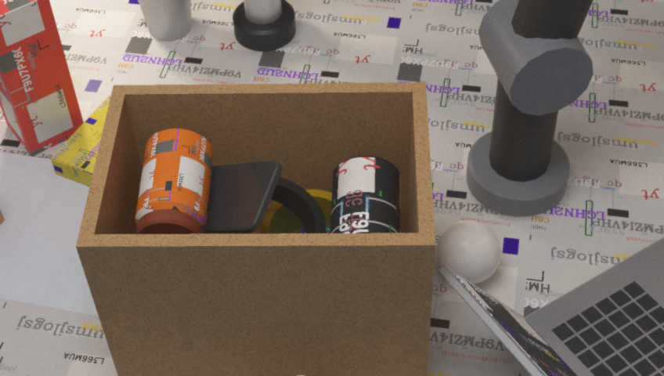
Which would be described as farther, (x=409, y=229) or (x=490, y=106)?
(x=490, y=106)

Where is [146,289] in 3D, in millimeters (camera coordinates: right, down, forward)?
(-162, 89, 936)

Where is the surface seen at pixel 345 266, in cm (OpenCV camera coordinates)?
(1.2, 6.7, 90.7)

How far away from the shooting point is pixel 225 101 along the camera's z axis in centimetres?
102.3

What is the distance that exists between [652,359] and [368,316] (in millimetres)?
298

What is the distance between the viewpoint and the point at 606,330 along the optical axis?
1.069 metres

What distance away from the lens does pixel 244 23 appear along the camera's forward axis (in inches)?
54.25

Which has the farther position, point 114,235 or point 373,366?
point 373,366

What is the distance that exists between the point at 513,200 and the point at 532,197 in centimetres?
2.1

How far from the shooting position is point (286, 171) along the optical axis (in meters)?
1.095

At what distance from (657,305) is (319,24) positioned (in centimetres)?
59.2

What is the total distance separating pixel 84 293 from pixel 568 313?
19.92 inches

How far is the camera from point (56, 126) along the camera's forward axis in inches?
49.98

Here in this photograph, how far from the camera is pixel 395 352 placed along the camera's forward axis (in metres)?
1.001

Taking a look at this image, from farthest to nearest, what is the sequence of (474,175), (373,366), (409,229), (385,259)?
(474,175) → (409,229) → (373,366) → (385,259)

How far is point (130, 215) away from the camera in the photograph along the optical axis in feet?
3.411

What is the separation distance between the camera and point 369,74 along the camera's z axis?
1.357 m

